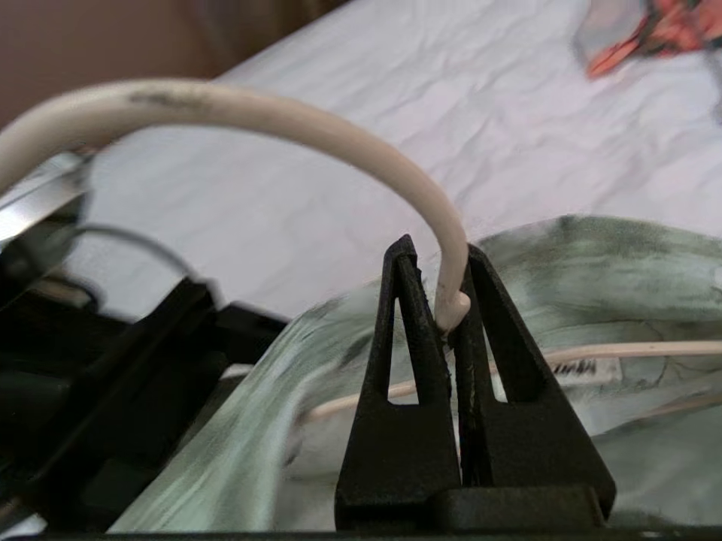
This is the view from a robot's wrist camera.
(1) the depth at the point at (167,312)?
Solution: ~21.5 cm
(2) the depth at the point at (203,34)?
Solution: ~153.1 cm
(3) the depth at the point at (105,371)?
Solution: ~18.9 cm
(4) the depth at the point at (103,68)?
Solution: ~138.1 cm
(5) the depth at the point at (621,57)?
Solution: ~66.9 cm
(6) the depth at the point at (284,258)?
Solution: ~65.1 cm
